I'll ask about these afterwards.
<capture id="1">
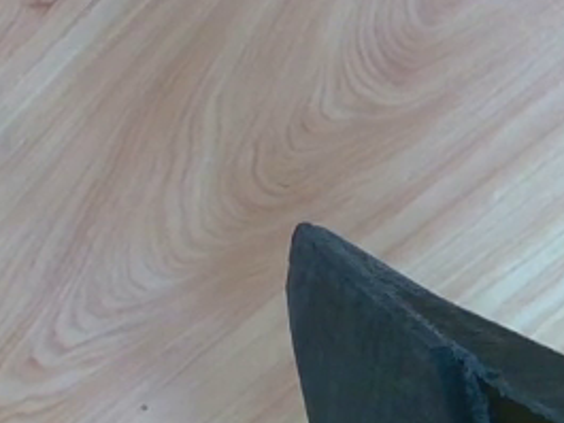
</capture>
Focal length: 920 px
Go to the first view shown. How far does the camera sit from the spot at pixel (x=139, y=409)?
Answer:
Relative to the camera, the spot at pixel (x=139, y=409) sits at a depth of 31.4 cm.
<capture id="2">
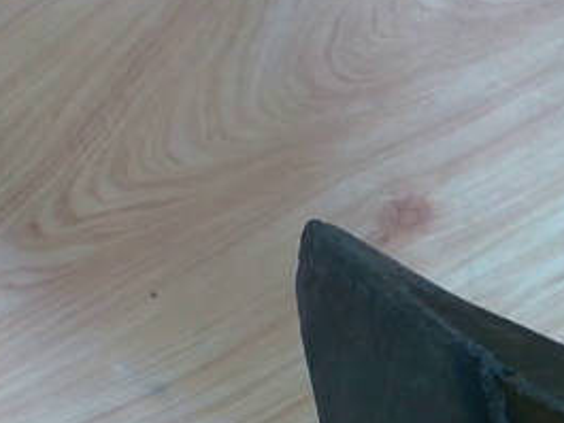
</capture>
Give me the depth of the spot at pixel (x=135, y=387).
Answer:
The distance between the lens and the spot at pixel (x=135, y=387) is 28.2 cm.
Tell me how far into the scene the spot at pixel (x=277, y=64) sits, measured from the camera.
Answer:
The distance from the camera to the spot at pixel (x=277, y=64) is 27.0 cm.
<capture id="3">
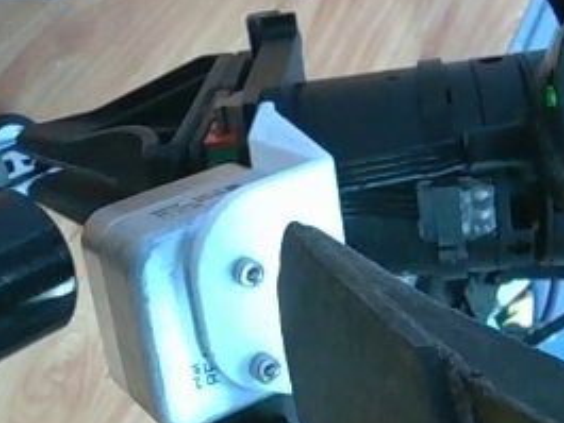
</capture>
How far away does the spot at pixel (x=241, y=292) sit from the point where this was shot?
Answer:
The scene depth at the spot at pixel (x=241, y=292) is 17.4 cm.
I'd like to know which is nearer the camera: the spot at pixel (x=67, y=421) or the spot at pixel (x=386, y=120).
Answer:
Between the spot at pixel (x=67, y=421) and the spot at pixel (x=386, y=120), the lens is nearest to the spot at pixel (x=386, y=120).
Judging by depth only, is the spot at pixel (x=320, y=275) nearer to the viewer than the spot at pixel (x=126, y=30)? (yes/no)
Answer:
yes
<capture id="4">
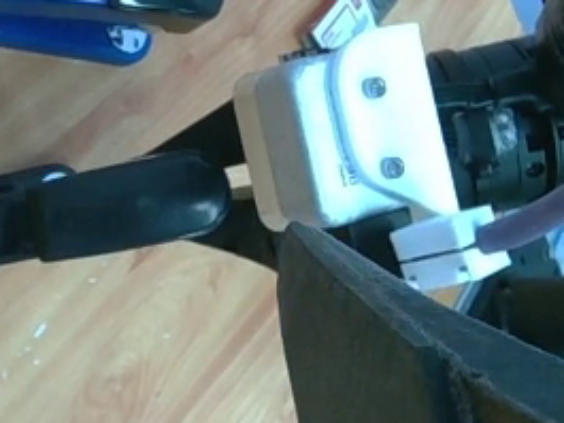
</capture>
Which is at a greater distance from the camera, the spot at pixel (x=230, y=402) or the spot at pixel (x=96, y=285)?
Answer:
Out of the spot at pixel (x=230, y=402) and the spot at pixel (x=96, y=285), the one further from the camera is the spot at pixel (x=230, y=402).
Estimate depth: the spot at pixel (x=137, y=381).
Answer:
Measured from the camera, the spot at pixel (x=137, y=381) is 43.6 cm away.
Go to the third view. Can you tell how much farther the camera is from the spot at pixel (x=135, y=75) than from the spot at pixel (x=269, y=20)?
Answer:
Subtracting the depth of the spot at pixel (x=269, y=20) from that of the spot at pixel (x=135, y=75) gives 12.3 cm.
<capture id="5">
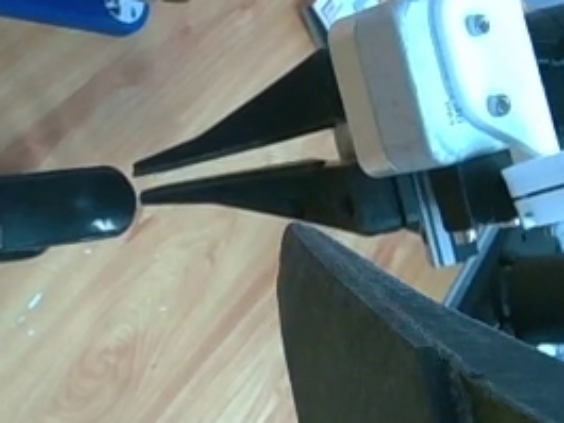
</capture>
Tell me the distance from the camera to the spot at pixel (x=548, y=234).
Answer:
The distance between the lens and the spot at pixel (x=548, y=234) is 76.5 cm.
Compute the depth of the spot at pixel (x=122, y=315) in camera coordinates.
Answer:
The scene depth at the spot at pixel (x=122, y=315) is 43.0 cm.
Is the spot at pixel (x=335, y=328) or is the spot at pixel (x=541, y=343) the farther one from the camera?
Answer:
Between the spot at pixel (x=335, y=328) and the spot at pixel (x=541, y=343), the object deeper in the scene is the spot at pixel (x=541, y=343).
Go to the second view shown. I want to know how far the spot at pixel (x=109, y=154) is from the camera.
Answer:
Seen from the camera, the spot at pixel (x=109, y=154) lies at a depth of 26.7 cm.
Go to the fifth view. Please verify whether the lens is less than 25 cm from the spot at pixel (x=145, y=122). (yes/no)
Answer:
no
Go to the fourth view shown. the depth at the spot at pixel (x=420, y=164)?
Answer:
The camera is separated from the spot at pixel (x=420, y=164) by 23.9 cm.
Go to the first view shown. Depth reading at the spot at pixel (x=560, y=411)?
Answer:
In camera coordinates, the spot at pixel (x=560, y=411) has a depth of 8.7 cm.
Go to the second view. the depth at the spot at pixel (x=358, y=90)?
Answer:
The photo places the spot at pixel (x=358, y=90) at a depth of 27.5 cm.
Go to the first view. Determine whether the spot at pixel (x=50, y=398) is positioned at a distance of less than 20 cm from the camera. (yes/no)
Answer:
no
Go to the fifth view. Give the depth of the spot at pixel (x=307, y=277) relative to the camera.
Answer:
Looking through the camera, the spot at pixel (x=307, y=277) is about 13.9 cm away.
